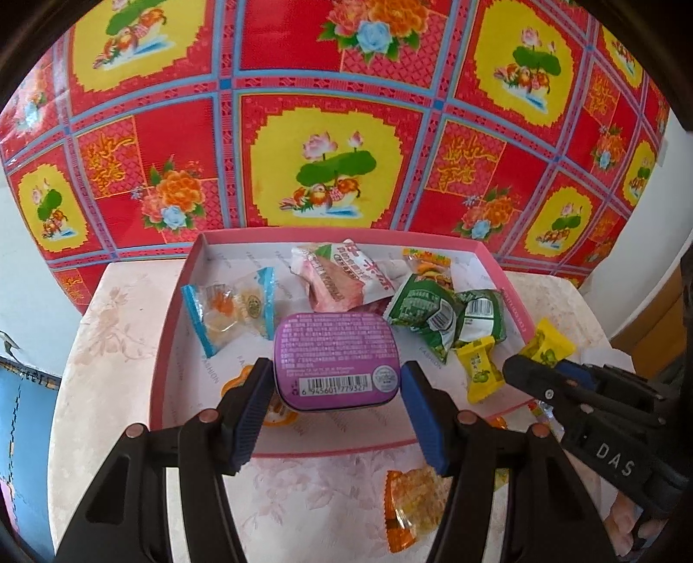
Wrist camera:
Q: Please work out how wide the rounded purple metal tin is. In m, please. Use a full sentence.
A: The rounded purple metal tin is approximately 0.058 meters in width.
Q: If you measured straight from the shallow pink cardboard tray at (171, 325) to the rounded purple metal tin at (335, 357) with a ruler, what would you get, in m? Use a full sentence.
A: Between the shallow pink cardboard tray and the rounded purple metal tin, the distance is 0.113 meters.
